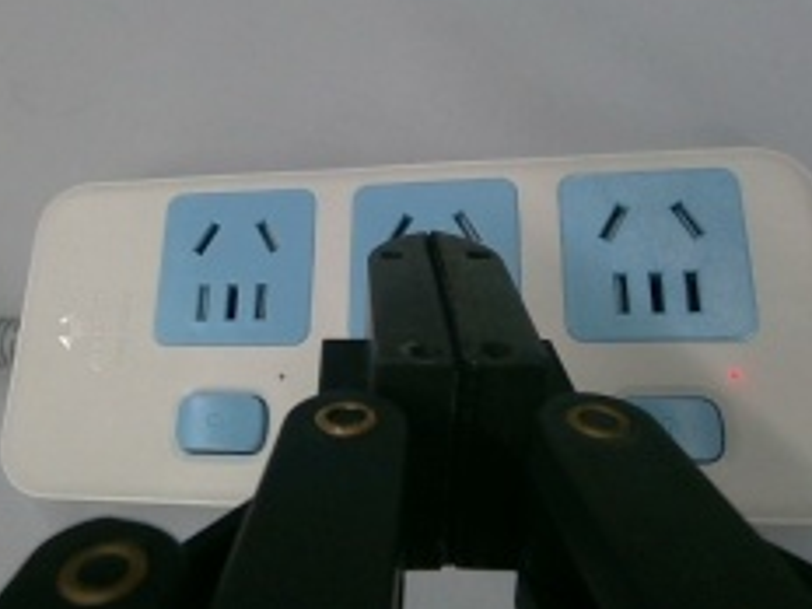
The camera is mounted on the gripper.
In the real world, how wide is the blue switch button at (222,418)? Measure in meters. No need to be exact. Answer in JSON.

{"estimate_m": 0.01}

how long is the thing, the blue switch button at (222,418)
Measure in meters. No need to be exact. Answer in JSON.

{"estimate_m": 0.02}

